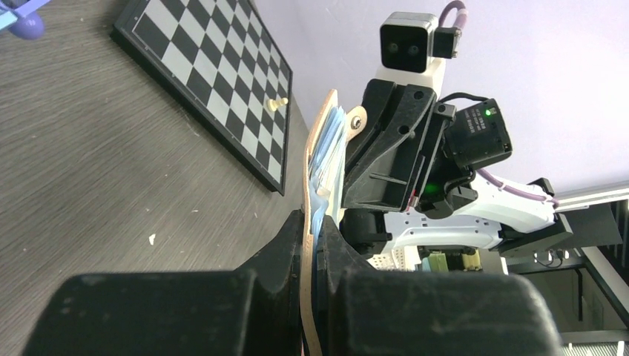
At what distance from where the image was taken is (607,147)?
72.4 cm

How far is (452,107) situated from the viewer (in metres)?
0.258

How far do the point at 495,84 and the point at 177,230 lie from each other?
2.274 ft

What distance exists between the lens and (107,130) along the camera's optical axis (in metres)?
0.277

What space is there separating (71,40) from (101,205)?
142 mm

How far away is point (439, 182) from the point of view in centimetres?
35.8

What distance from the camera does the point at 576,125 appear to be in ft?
2.325

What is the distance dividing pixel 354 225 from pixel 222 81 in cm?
29.9

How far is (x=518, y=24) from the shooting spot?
62.3 centimetres

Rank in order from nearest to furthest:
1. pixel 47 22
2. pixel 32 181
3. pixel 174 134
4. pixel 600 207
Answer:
pixel 32 181 → pixel 47 22 → pixel 174 134 → pixel 600 207

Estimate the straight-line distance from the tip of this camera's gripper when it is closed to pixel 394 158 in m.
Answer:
0.128

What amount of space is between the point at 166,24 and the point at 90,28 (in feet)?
0.271

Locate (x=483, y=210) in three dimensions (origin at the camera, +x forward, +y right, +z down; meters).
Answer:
(0.429, 0.227, 0.042)

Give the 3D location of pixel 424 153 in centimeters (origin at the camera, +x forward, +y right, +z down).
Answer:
(26.7, 9.2, -2.1)

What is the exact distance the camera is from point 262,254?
3.67 inches

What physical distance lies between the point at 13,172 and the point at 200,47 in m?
0.254

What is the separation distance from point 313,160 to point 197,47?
0.330m

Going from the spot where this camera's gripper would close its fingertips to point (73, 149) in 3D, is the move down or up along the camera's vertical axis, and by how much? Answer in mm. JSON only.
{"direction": "up", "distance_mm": 41}

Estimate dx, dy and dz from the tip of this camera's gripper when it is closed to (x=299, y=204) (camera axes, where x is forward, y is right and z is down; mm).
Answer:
(471, -26, 31)

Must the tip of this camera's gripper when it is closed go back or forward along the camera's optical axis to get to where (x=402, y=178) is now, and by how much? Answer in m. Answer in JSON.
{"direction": "forward", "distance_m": 0.104}

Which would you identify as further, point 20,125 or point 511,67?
point 511,67

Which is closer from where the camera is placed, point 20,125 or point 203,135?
point 20,125

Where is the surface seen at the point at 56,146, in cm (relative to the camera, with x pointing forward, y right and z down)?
(23.4, -19.1, -2.4)

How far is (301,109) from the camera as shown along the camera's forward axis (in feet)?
2.539

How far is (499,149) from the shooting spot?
30.0 centimetres

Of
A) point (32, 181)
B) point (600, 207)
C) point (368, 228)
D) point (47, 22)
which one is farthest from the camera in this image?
point (600, 207)

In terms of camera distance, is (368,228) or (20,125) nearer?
(20,125)
